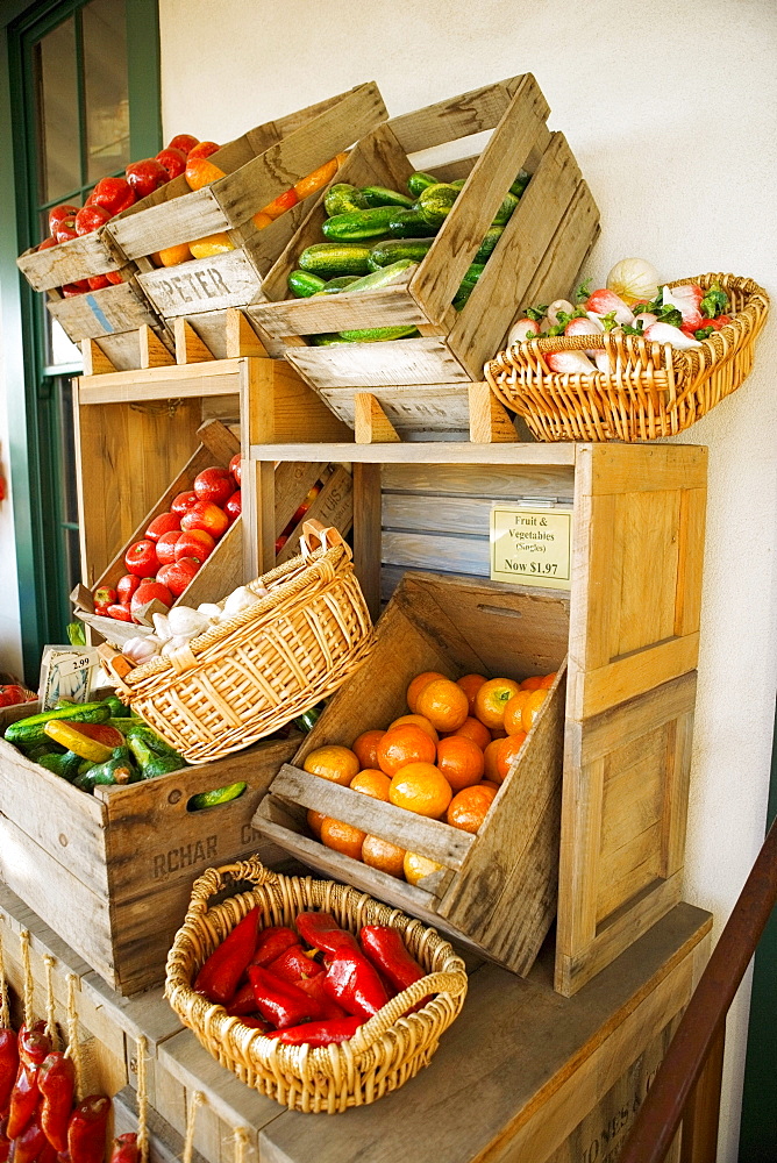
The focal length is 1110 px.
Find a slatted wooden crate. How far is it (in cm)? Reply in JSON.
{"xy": [522, 808], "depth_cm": 138.8}
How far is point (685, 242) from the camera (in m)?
1.579
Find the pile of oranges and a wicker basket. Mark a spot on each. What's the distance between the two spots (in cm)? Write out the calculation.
Pile of oranges: pixel (432, 761), depth ≈ 155.8 cm
Wicker basket: pixel (305, 1063), depth ≈ 120.3 cm
Gap across the image ≈ 30.9 cm
Depth gap = 155.8 − 120.3 = 35.5 cm
Distance = √(gap across the image² + depth gap²) = √(30.9² + 35.5²) = 47.1 cm
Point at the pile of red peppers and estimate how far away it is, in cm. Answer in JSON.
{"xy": [307, 978], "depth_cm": 139.5}
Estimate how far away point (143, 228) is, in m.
1.713
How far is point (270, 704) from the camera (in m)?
1.520
